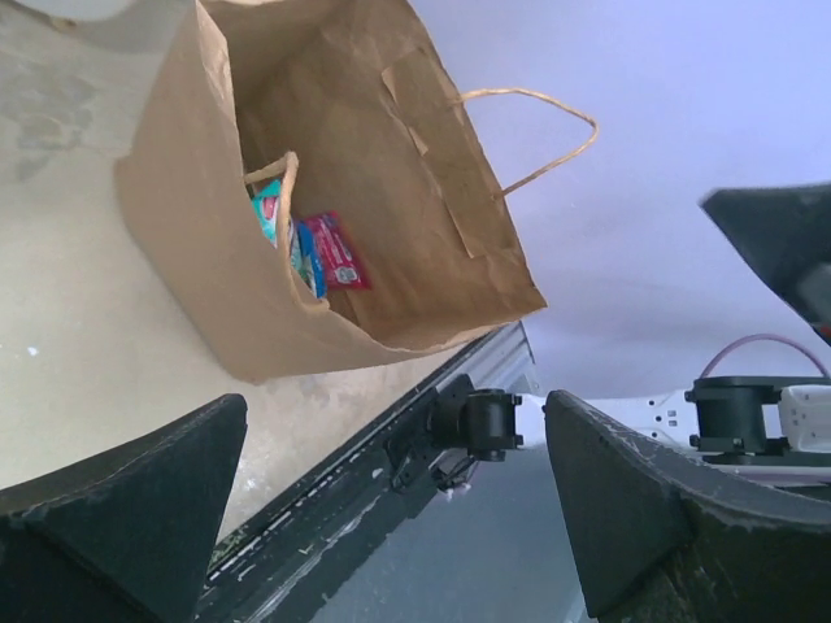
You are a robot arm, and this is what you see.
Query: Lateral shift needed to align the end effector with the bag @ column 339, row 83 in cm?
Result: 5.3cm left
Query: Compute the lateral displacement of the small red packet @ column 344, row 273 from the center of the fingertips. [cm]
Result: 7.2cm left
Query: fingertips to the bag @ column 339, row 83, forward component along the approach axis only in cm?
Result: 30.9cm
Query: how far ahead along the gripper direction is the small red packet @ column 344, row 273
[cm]
Result: 31.7cm
